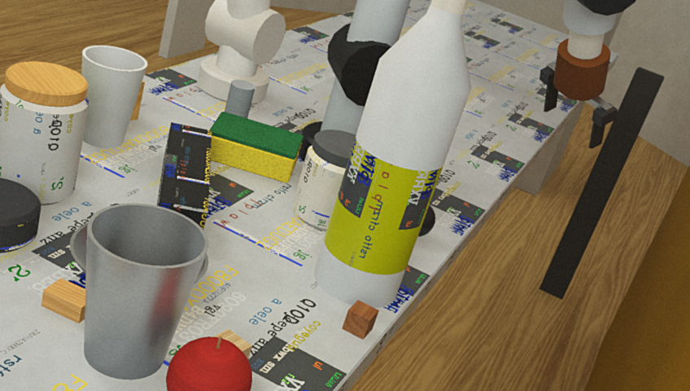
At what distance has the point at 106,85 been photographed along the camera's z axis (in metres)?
0.978

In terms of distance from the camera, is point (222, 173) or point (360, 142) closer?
point (360, 142)

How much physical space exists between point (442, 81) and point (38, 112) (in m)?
0.372

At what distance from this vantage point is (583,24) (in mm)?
1063

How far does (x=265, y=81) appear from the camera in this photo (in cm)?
126.4

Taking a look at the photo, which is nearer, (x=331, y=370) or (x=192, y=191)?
(x=331, y=370)

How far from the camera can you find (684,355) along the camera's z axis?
0.936 meters

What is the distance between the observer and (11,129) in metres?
0.834

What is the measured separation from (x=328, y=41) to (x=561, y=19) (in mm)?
3430

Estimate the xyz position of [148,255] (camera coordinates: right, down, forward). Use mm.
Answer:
(-159, 48, 720)

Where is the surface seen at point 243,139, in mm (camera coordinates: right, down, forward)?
(-120, -66, 1055)

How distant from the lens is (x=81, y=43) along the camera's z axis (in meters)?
3.417

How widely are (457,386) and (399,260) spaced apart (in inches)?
52.85

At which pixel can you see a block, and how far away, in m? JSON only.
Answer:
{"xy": [65, 300], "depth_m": 0.731}

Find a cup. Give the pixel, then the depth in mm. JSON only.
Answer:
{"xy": [135, 292], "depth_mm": 642}

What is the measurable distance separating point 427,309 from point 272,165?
141.3 centimetres

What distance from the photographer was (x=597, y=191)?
8.247ft

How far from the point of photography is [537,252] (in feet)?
9.510

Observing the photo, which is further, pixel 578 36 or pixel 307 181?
pixel 578 36
